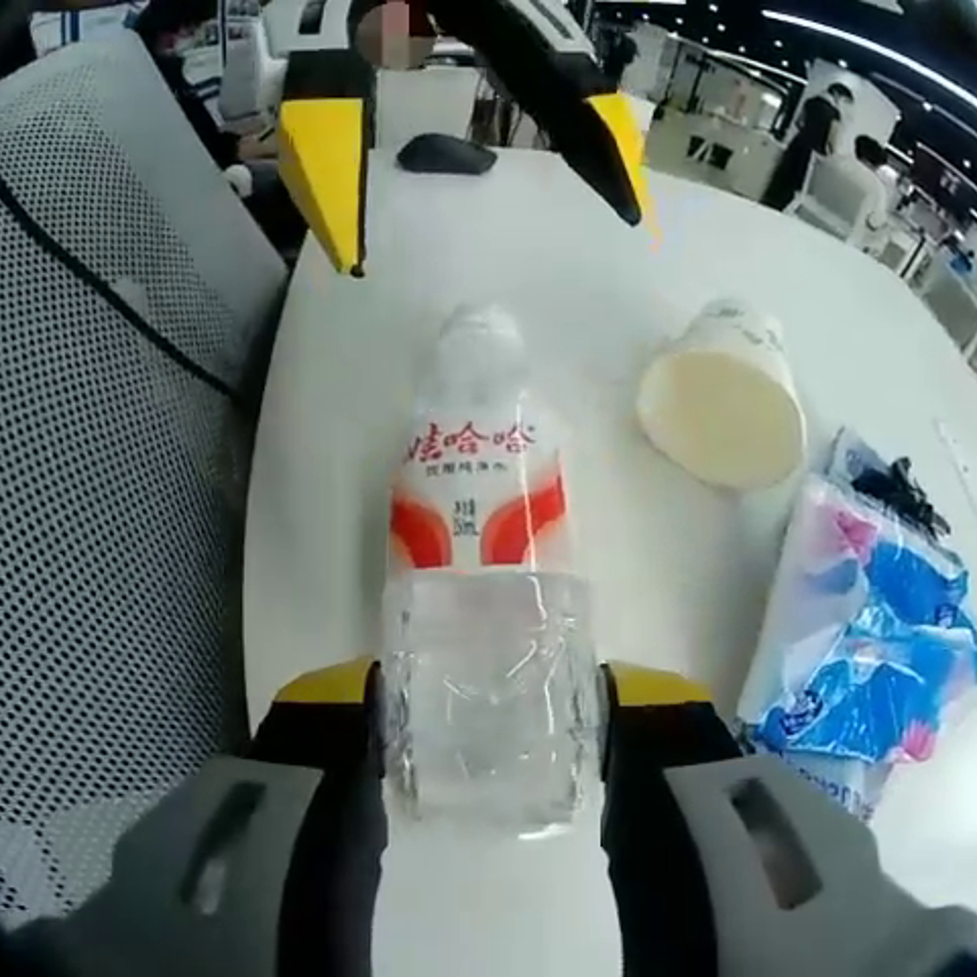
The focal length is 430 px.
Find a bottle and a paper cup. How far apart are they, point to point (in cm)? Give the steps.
Bottle: at (489, 656), depth ≈ 8.8 cm
Paper cup: at (719, 408), depth ≈ 15.3 cm
Difference across the image ≈ 11.3 cm
Depth difference = 15.3 - 8.8 = 6.5 cm
Straight-line distance = sqrt(difference across the image^2 + depth difference^2) = sqrt(11.3^2 + 6.5^2) = 13.0 cm
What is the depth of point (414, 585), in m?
0.096
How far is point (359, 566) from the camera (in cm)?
14.3
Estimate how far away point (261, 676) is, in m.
0.117
